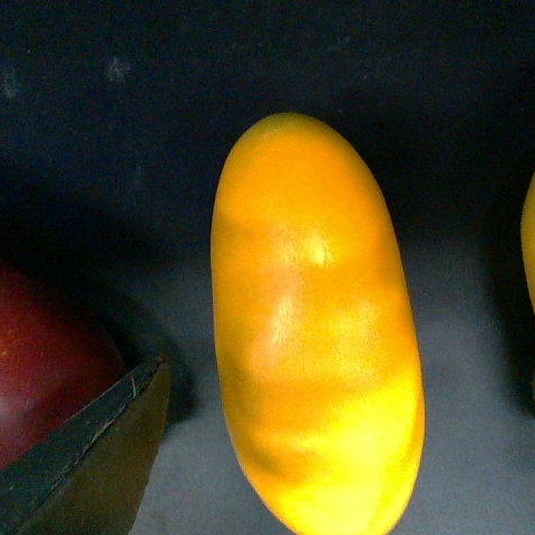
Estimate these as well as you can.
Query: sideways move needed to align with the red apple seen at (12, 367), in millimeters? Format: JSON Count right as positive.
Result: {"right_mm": -82}
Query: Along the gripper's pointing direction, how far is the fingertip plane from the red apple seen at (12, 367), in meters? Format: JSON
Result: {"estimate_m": 0.006}
